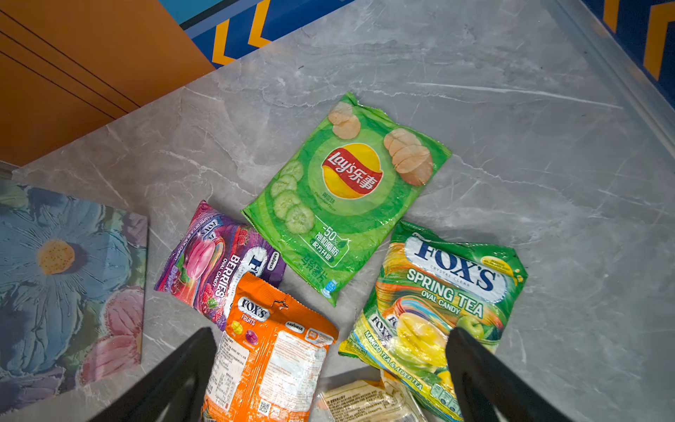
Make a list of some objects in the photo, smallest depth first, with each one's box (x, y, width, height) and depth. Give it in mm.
1. beige snack packet: [312, 369, 114, 53], 221 mm
2. green chip bag: [339, 221, 188, 200], 235 mm
3. orange candy bag: [202, 273, 136, 149], 254 mm
4. green chip bag: [243, 93, 208, 213], 306 mm
5. purple candy bag: [155, 201, 131, 130], 312 mm

